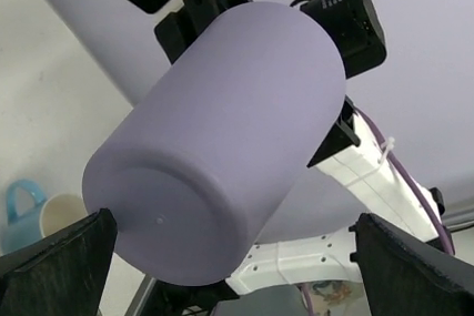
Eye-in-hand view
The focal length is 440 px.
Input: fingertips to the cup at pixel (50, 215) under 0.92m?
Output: yes
